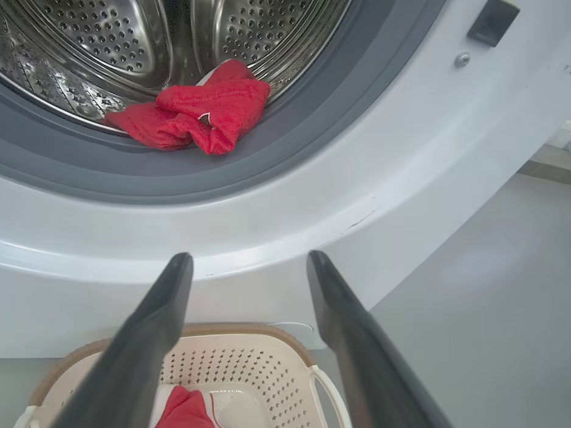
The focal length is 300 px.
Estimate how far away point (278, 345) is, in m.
0.34
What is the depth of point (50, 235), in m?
0.23
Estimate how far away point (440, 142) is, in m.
0.20
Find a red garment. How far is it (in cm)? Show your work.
Pixel: (209, 113)
Edge pixels: (143, 143), (270, 88)
Size in the image = √((270 − 143)² + (143 − 88)²) = 138 px
Real size ≈ 10.3 cm
Depth = focal length × real size ÷ size in the image = 300 × 10.3 ÷ 138 = 22.4 cm
